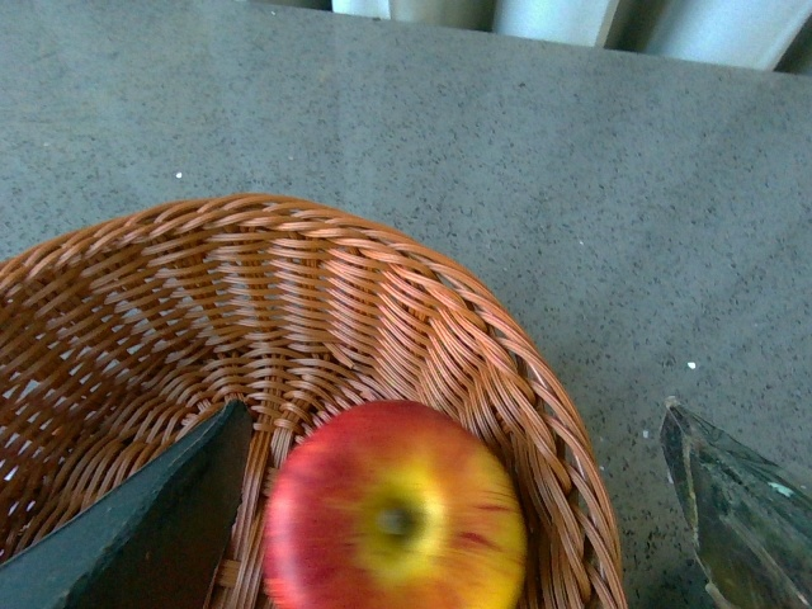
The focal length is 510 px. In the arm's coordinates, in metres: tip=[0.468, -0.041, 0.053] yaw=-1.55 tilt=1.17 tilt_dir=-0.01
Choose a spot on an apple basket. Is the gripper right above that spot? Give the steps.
Apple basket: at (294, 307)
Spot straight below the gripper: (423, 480)
Gap right in the image ≈ -0.047 m
Gap up in the image ≈ 0.084 m
Image right, in the arm's axes = (cos(yaw), sin(yaw)) = (cos(-1.55), sin(-1.55)) = (0.021, -1.000)
Image up, in the arm's axes = (-sin(yaw), cos(yaw)) = (1.000, 0.021)
Move = gap right · image right + gap up · image up = -0.047 · (0.021, -1.000) + 0.084 · (1.000, 0.021) = (0.083, 0.049) m
New position = tip + move = (0.468, -0.041) + (0.083, 0.049) = (0.551, 0.008) m
Distance to move = √(0.083² + 0.049²) = 0.096 m
Lined up (within 0.02 m)? 0.096 ≥ 0.02, so no
